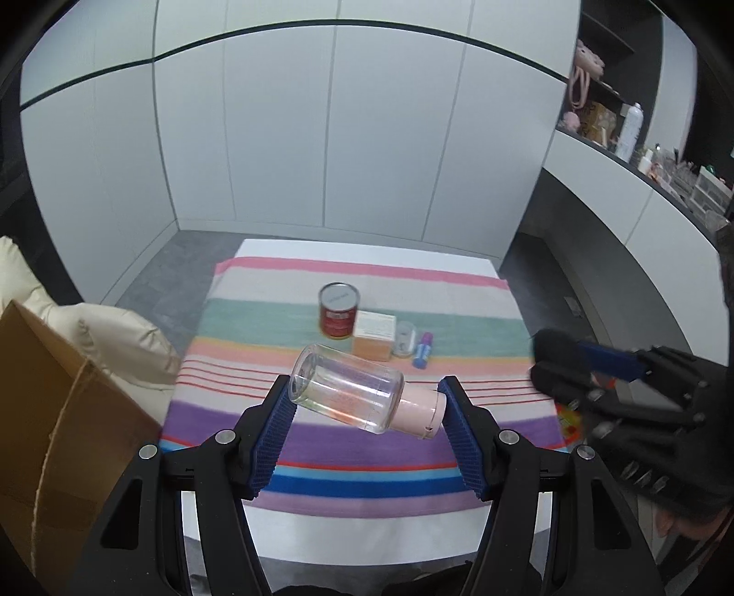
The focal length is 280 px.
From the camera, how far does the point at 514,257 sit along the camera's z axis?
148.4 cm

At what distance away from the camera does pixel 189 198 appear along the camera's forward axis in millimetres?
1205

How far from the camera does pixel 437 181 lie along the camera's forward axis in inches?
42.09

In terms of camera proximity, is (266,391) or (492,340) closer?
(266,391)

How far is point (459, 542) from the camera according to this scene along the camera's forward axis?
0.733ft

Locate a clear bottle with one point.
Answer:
[349,394]

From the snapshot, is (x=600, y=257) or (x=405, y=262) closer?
(x=405, y=262)

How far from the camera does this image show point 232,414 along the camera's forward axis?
1.001 feet

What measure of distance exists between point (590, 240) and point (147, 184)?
2417 mm

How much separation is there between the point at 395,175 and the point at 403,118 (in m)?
0.253

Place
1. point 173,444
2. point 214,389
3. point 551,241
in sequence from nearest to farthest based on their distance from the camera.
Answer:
point 173,444 → point 214,389 → point 551,241

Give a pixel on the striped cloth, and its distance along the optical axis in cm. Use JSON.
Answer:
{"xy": [367, 440], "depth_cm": 30.8}

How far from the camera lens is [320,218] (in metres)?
1.263

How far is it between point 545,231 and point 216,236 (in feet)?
7.039

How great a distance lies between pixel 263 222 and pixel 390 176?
666mm

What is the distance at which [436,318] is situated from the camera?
0.453 meters

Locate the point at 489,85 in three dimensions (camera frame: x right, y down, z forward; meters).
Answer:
(0.464, -0.840, 0.726)

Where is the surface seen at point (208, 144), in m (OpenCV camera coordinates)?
(-0.729, -0.770, 0.988)

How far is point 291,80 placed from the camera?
31.12 inches
